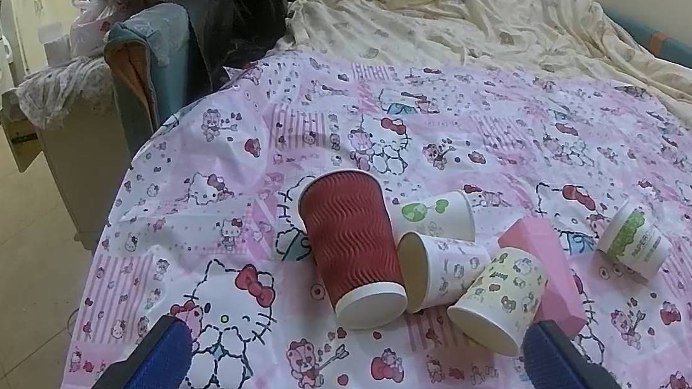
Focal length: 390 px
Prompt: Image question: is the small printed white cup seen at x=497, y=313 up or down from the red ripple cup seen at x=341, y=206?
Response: down

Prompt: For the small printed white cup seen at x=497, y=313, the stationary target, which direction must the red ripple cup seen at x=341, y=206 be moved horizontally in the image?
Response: right

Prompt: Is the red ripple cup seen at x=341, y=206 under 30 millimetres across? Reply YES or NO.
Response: NO

